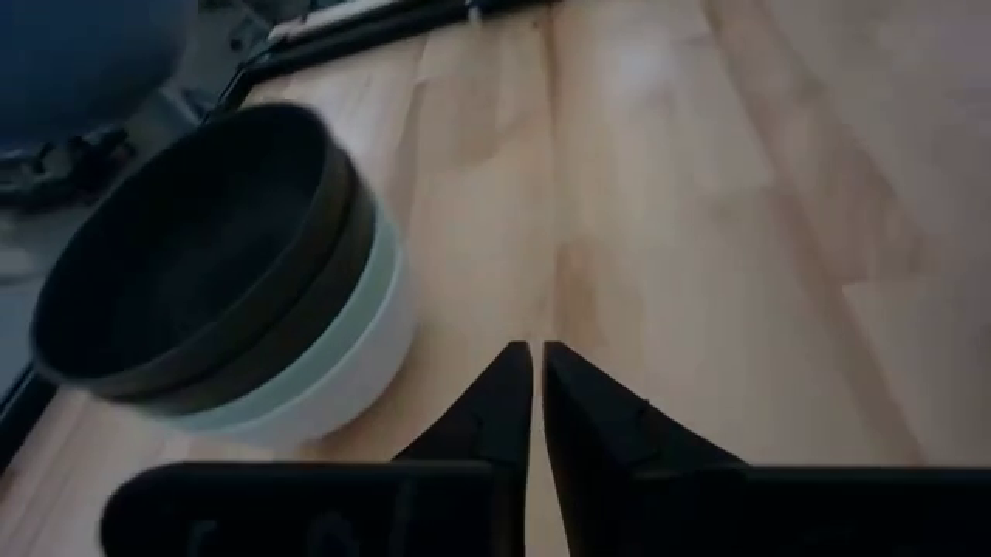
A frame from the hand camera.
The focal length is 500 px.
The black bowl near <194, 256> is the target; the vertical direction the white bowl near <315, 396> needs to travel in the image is up.
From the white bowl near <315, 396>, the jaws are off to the right as seen in the photo.
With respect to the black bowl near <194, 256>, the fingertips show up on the right side of the frame.
